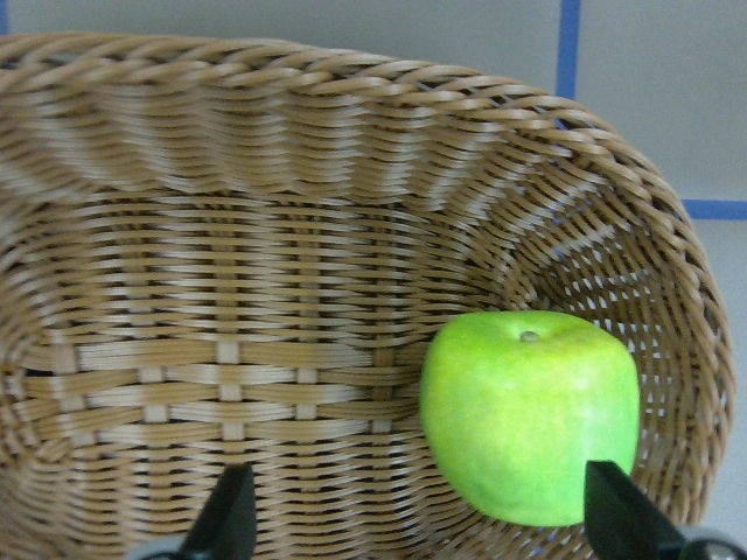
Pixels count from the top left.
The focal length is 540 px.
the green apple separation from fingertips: 4.9 cm
